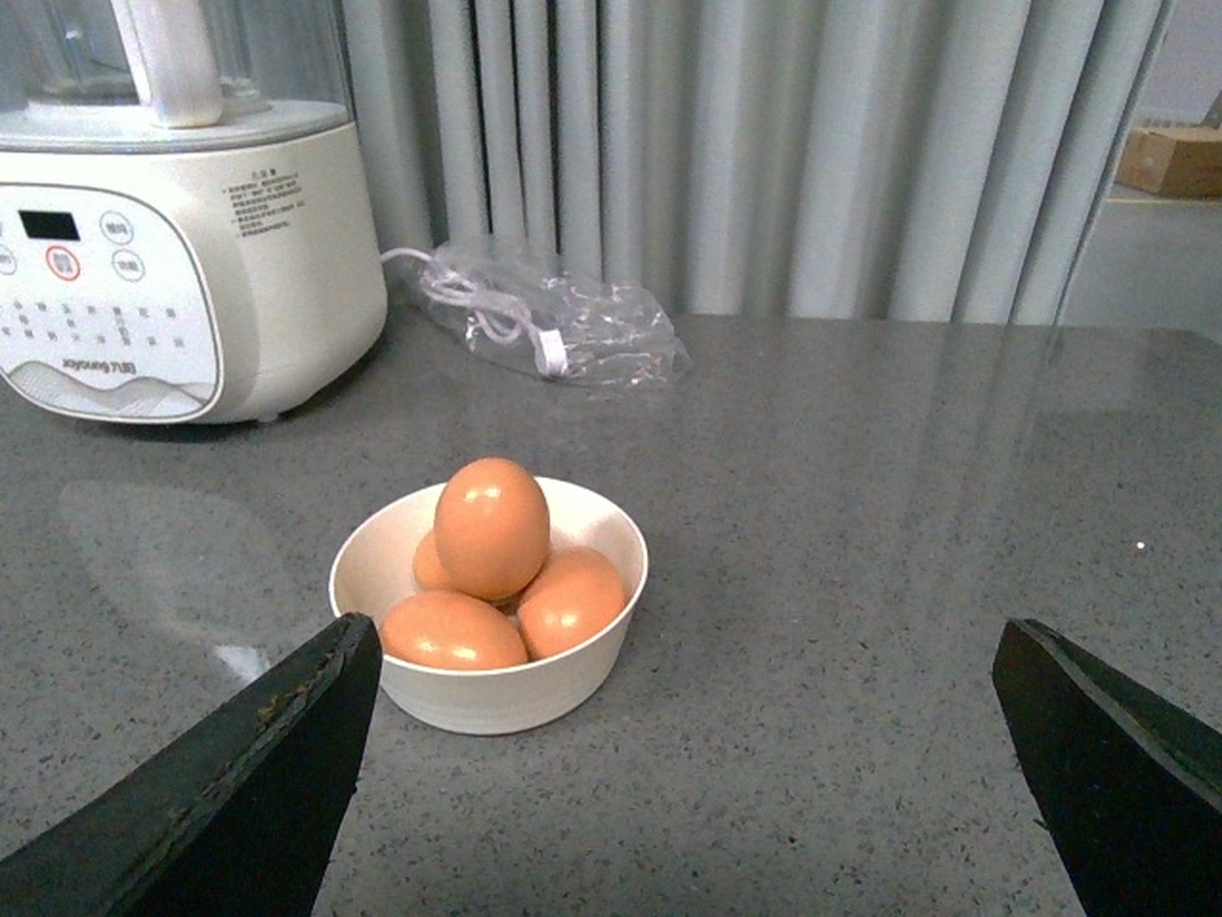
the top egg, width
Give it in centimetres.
approximately 4.3 centimeters

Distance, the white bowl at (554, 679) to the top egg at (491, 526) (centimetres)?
approximately 5.7 centimeters

